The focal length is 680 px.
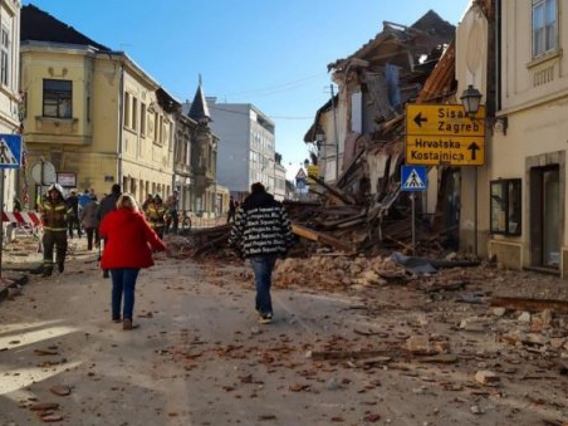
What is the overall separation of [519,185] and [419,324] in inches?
261

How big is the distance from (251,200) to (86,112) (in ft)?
98.0

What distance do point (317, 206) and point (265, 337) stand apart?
14588 millimetres

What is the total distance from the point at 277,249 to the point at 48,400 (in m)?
3.96

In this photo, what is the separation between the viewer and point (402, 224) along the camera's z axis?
1856 cm

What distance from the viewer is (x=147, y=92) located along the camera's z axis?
146 feet

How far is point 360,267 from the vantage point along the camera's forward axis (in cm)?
1482

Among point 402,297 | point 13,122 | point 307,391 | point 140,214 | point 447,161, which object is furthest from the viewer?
point 13,122

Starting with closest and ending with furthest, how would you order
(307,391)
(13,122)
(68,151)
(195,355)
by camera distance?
(307,391) → (195,355) → (13,122) → (68,151)

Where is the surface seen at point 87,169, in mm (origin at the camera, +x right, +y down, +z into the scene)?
(-10453, -2343, 36956)

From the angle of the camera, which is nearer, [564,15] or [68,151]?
[564,15]

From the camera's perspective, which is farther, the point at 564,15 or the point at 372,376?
the point at 564,15

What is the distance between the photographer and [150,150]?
151 feet

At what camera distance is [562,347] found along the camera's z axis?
7.08 m

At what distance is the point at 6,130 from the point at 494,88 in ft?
46.0

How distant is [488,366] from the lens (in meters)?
6.48

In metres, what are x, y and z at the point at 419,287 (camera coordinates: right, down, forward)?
(2.48, 1.36, 12.42)

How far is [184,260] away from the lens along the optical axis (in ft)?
63.0

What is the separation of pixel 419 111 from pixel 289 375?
34.8 ft

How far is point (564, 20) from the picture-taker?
480 inches

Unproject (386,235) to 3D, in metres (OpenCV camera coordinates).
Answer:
(2.73, 0.60, 18.05)

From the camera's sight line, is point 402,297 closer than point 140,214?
No

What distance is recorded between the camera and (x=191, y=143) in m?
62.7
